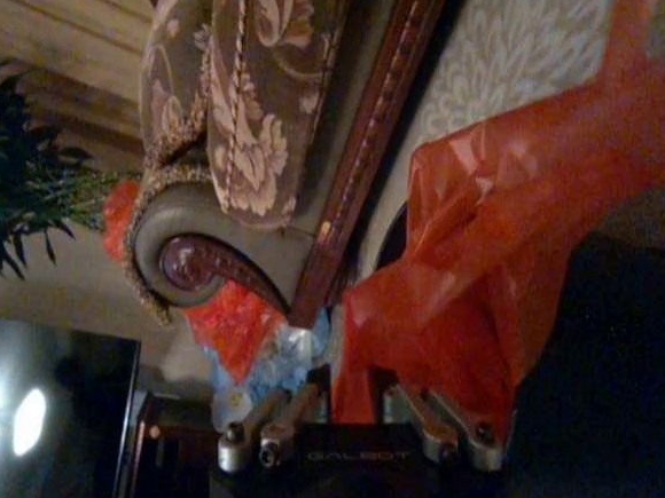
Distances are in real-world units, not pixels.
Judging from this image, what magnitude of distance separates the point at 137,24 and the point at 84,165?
2.167ft

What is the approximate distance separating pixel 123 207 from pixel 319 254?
91.4 centimetres

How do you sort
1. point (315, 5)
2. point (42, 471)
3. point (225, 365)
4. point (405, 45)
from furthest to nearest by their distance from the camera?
point (42, 471) → point (225, 365) → point (405, 45) → point (315, 5)

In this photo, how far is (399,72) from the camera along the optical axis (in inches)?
29.93

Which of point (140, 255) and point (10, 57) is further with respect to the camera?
point (10, 57)

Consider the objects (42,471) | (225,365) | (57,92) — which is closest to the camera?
(225,365)

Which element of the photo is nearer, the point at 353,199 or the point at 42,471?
the point at 353,199

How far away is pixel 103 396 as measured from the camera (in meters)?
2.007

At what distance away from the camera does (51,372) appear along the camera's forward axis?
6.396ft

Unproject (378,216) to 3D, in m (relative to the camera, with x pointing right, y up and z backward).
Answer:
(0.125, 0.064, -1.010)

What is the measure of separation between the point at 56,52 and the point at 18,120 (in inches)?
18.07

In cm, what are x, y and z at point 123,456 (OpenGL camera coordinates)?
(-114.1, -84.8, -198.0)

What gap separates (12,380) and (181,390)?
0.845 meters

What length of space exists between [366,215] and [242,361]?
0.562m

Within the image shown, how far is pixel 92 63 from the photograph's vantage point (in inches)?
83.62

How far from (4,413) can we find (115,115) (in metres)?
1.364

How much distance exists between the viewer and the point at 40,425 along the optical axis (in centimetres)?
187.1

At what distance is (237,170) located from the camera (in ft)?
2.509

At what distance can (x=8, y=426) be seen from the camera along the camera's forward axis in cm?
181.8

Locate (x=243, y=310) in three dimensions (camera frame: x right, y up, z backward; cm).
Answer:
(-28.4, -14.9, -118.2)

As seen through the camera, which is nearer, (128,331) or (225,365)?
(225,365)

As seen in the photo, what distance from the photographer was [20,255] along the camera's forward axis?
5.964 ft

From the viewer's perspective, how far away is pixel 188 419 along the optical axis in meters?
2.137
